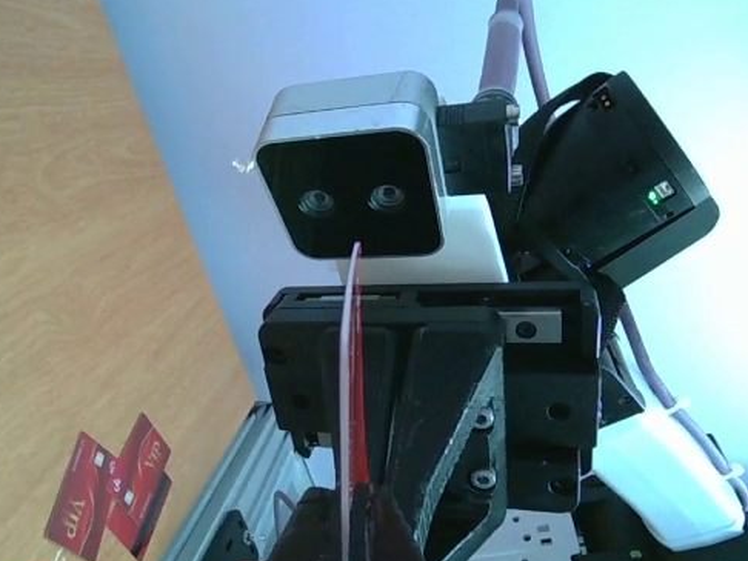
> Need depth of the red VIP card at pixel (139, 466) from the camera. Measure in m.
approx. 0.525m
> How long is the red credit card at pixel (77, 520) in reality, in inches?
approx. 3.2in
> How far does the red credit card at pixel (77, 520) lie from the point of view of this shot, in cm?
approx. 44.2cm
